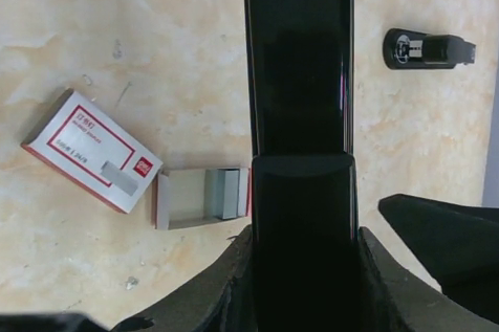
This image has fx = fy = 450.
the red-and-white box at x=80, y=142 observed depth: 24.3 cm
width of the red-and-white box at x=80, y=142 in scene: 3.8 cm
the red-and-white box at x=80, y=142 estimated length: 6.8 cm
